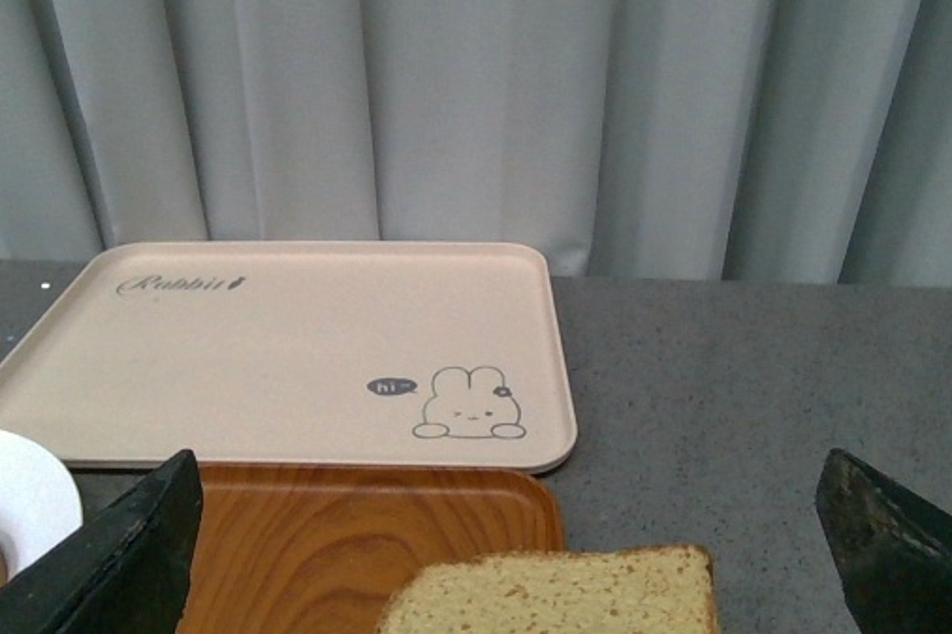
left or right of the jaws: the orange tray near column 305, row 550 -> Left.
How deep is the orange tray near column 305, row 550 relative to the fingertips, in the gripper's pointing direction? (Unit: centimeters) No need to be exact. -> 19 cm.
My camera shows the orange tray near column 305, row 550; should I move up or down in this frame to point straight at it? -> Down.
